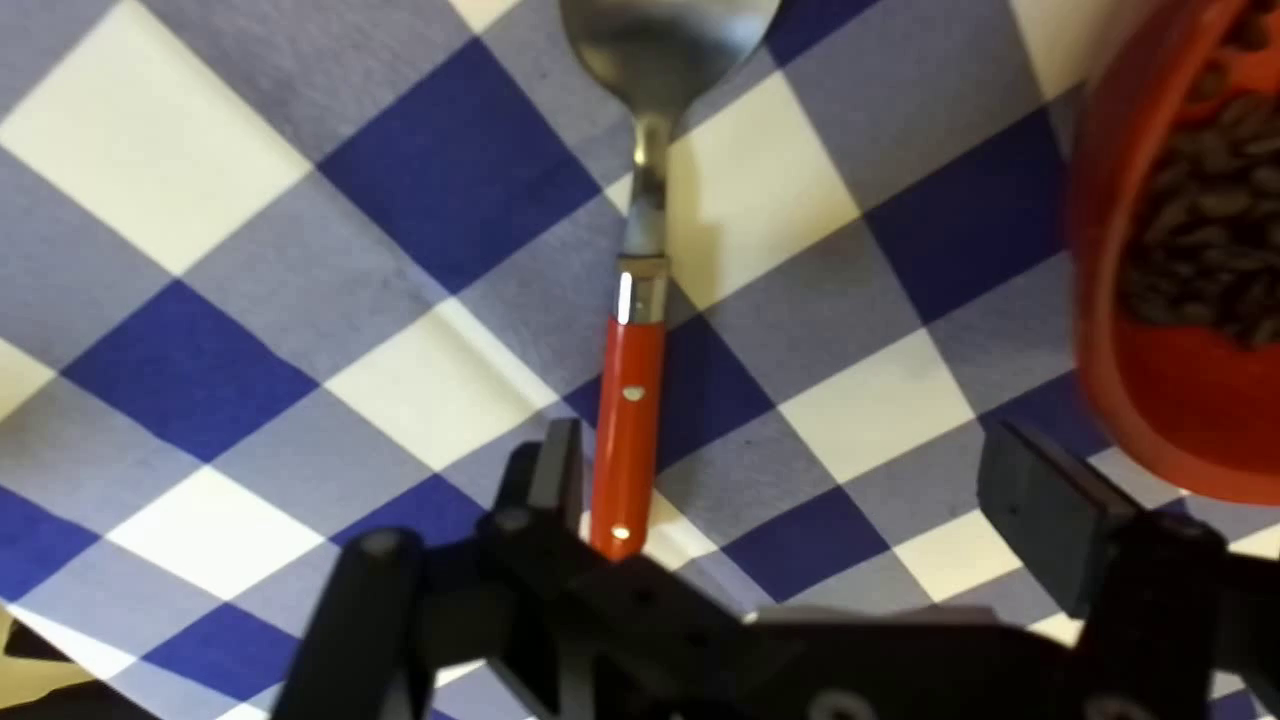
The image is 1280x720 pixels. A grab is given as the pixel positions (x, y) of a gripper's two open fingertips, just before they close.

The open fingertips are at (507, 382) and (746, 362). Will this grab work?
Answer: Yes

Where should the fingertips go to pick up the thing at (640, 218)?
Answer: [[557, 345], [703, 344]]

